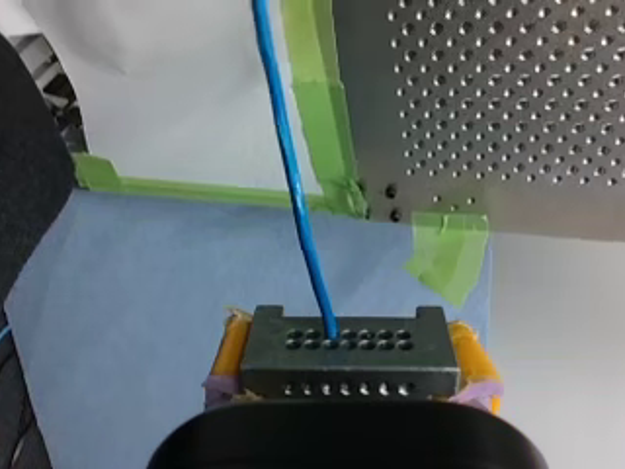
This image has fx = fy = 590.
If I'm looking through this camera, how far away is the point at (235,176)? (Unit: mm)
597mm

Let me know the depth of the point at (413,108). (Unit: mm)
463mm

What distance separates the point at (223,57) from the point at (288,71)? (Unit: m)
0.057m

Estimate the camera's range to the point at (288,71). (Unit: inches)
18.8in

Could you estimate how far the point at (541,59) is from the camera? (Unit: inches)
15.7in

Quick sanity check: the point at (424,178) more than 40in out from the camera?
no

